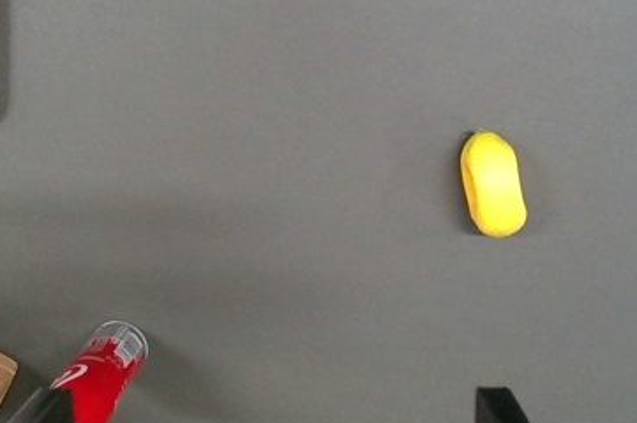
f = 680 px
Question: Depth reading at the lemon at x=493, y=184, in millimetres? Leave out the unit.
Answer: 519

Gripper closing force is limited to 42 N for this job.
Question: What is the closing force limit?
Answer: The closing force limit is 42 N.

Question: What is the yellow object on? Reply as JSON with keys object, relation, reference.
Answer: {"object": "yellow object", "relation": "on", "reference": "plain grey surface"}

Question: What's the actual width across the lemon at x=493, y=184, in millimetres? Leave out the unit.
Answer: 46

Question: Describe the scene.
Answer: A plain grey surface is seen from above, with a yellow, rounded, elongated object on the right and a red drink can at the lower left. A bit of a tan object shows at the left edge. Dark gripper tips appear along the bottom of the view.

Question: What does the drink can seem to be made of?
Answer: It seems to be made of metal.

